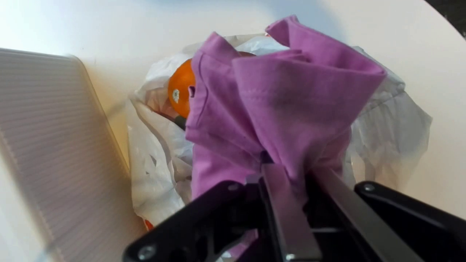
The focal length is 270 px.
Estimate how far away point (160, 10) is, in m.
0.35
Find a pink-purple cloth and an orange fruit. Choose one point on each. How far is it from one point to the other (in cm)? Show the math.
Pink-purple cloth: at (277, 102), depth ≈ 12.3 cm
Orange fruit: at (182, 80), depth ≈ 31.0 cm
Gap in the image plane ≈ 9.3 cm
Depth gap = 31.0 - 12.3 = 18.7 cm
Distance = √(gap in the image plane² + depth gap²) = √(9.3² + 18.7²) = 20.9 cm
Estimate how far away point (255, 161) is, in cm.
14.9
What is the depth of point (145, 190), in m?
0.31
